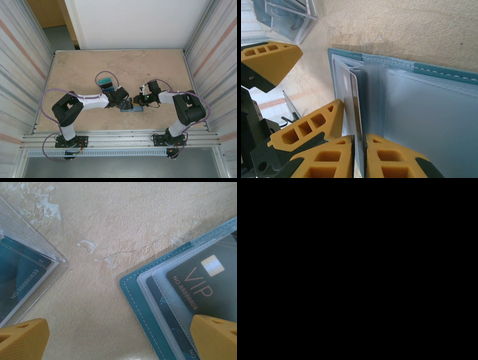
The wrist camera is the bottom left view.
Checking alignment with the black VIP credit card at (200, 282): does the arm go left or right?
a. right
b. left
a.
